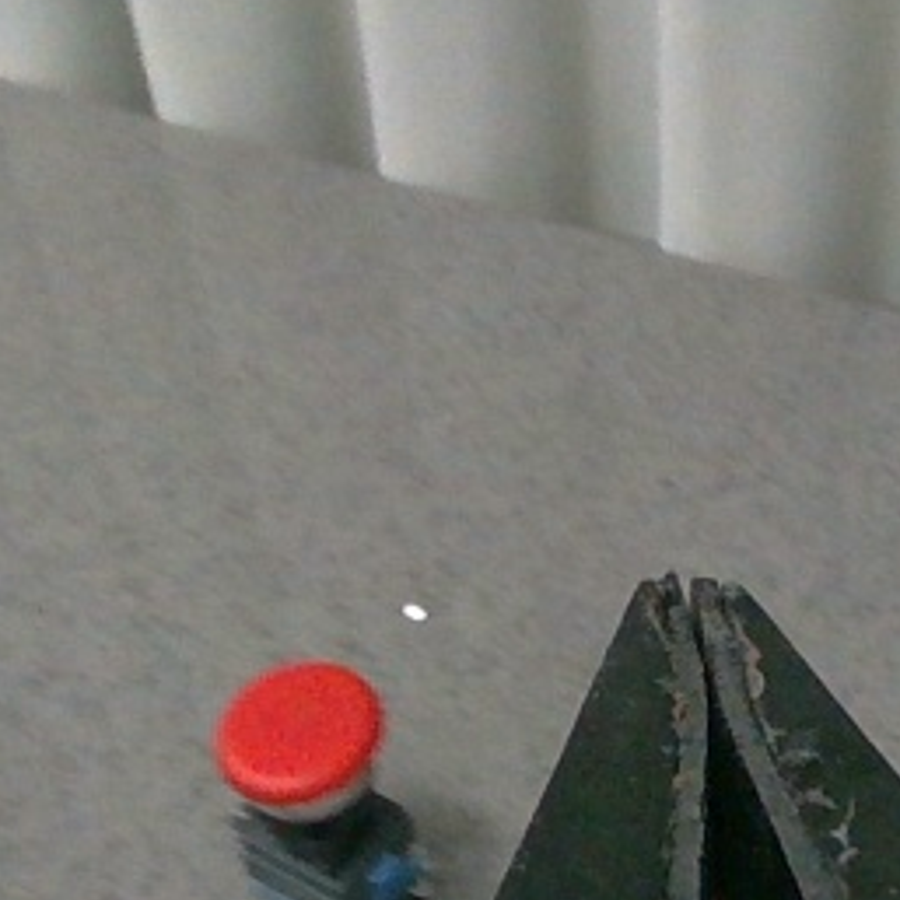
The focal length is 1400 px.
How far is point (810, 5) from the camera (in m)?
0.549
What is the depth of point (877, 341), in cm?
55.5
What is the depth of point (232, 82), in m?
0.699
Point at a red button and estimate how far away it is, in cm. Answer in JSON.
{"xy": [295, 740], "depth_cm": 30.6}
